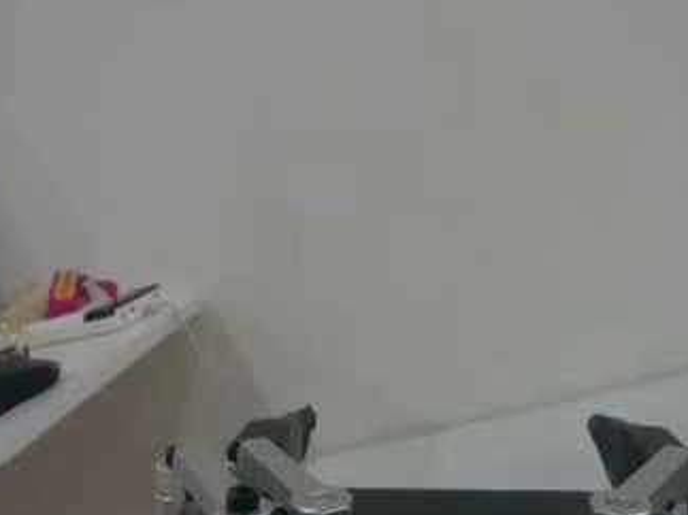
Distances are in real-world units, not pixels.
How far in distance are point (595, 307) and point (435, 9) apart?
1.072 ft

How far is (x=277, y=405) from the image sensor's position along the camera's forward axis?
765mm

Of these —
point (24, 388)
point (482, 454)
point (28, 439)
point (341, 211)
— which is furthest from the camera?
point (341, 211)

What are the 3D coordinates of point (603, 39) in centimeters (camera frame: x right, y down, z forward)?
(24.0, -20.1, 62.0)

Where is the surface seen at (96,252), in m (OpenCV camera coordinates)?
(-0.257, -0.006, 0.772)

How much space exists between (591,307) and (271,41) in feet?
1.33

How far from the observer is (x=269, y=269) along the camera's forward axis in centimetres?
73.5

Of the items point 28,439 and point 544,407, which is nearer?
point 28,439

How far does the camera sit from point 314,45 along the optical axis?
678mm

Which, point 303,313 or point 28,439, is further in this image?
point 303,313

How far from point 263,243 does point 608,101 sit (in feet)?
1.21

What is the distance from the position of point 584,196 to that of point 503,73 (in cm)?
14.1

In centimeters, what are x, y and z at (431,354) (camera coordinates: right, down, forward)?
(9.2, 10.0, 71.8)

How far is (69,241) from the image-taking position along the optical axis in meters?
0.78

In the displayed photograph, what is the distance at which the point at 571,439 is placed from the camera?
24.32 inches

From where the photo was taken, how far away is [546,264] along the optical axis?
675mm

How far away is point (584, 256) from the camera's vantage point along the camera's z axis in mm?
665

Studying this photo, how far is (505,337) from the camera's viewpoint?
69.9 cm

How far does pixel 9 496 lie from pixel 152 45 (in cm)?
54.0

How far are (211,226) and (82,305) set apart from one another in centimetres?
14.7

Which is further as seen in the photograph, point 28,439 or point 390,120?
point 390,120

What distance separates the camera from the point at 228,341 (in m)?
0.76

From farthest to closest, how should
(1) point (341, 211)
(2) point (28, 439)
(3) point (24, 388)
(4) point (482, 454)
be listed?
(1) point (341, 211)
(4) point (482, 454)
(3) point (24, 388)
(2) point (28, 439)
